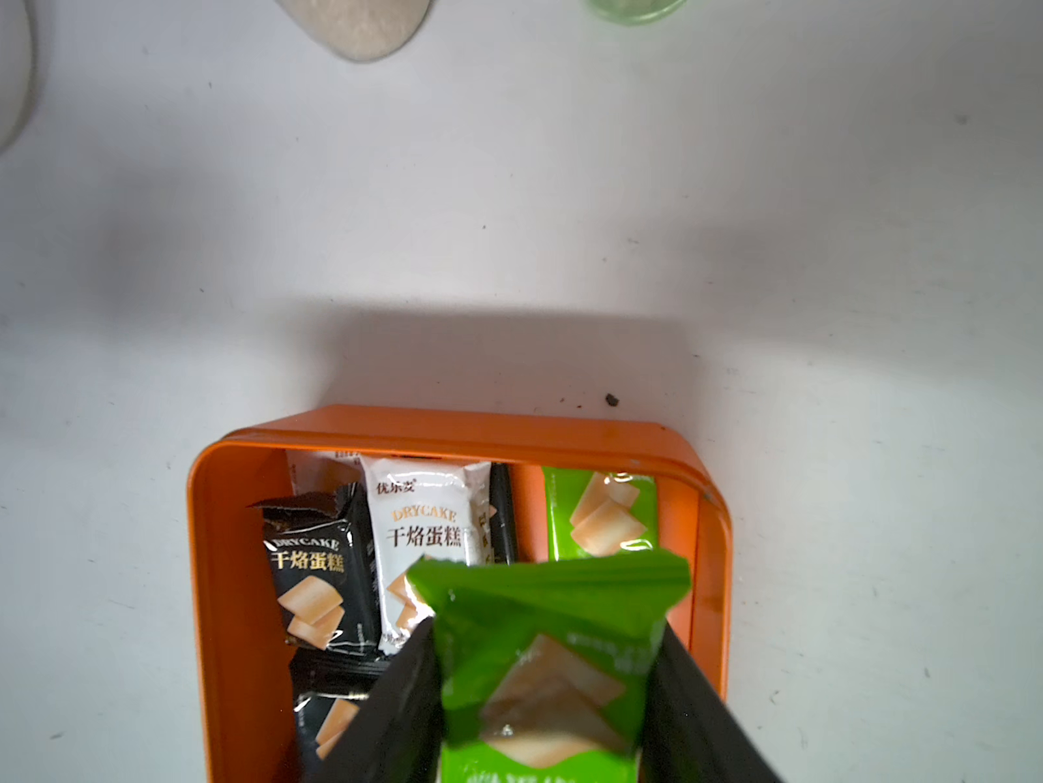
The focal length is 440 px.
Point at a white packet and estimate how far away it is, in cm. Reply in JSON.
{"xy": [420, 493], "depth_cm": 16.3}
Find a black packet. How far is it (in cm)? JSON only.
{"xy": [316, 526], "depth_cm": 17.0}
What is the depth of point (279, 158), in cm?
19.4
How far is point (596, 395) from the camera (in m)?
0.184
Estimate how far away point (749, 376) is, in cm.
17.4
